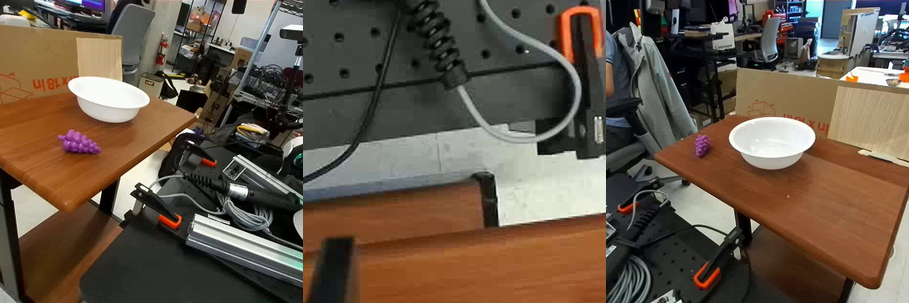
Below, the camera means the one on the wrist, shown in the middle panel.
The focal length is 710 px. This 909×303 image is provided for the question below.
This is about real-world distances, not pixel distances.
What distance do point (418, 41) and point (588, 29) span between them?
120mm

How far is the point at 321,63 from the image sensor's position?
500 millimetres

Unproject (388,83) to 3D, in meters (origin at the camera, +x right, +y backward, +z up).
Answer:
(-0.048, -0.510, 0.049)

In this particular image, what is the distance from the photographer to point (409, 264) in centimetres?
47.6

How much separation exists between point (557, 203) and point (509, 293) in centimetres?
93.3

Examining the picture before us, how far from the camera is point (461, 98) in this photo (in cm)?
52.5

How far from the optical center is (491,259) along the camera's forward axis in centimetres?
48.4

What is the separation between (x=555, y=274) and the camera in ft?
1.614

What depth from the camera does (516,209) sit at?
139.3 centimetres

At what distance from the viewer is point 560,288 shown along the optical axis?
493 mm

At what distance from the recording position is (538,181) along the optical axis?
1.395 m

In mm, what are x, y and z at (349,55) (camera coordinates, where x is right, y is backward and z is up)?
(-75, -502, 68)

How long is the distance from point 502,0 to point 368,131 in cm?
13.5

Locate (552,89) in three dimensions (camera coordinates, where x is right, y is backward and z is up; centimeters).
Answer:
(7.2, -52.9, 4.6)

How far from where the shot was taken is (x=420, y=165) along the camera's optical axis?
1352 millimetres
